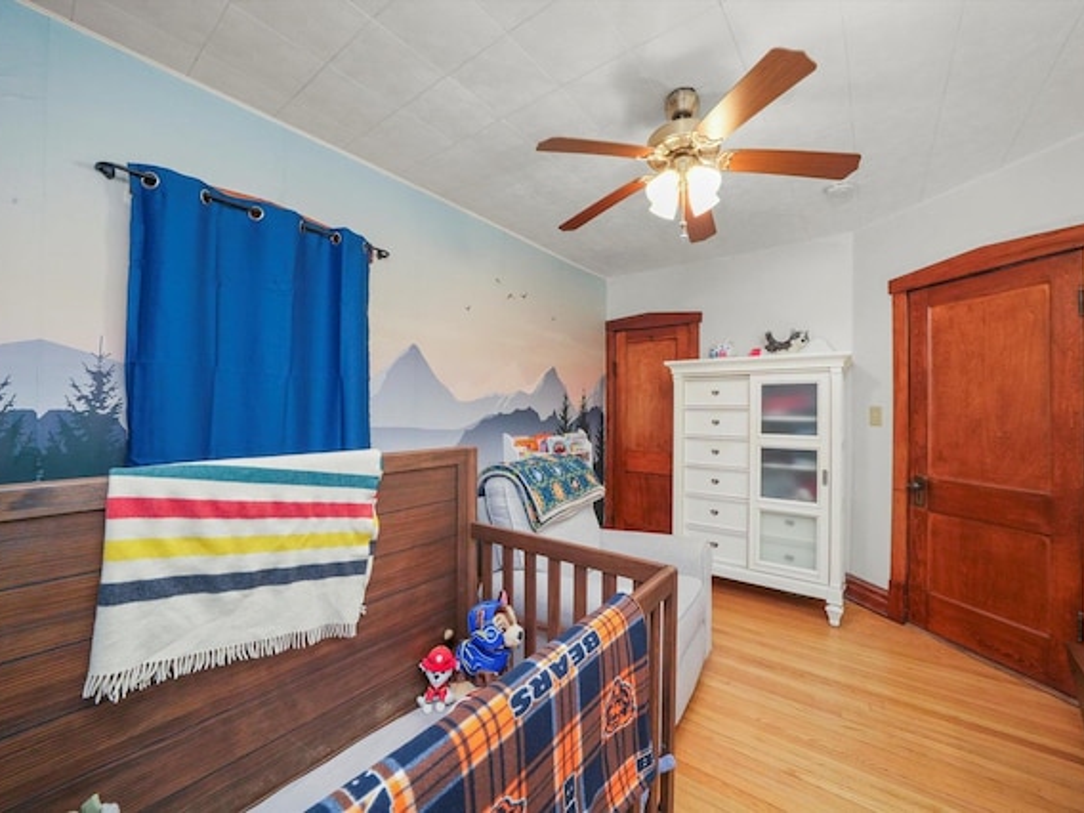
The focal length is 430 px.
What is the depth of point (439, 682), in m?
1.318
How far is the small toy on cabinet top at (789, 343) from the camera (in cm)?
292.4
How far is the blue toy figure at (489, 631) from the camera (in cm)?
133.4
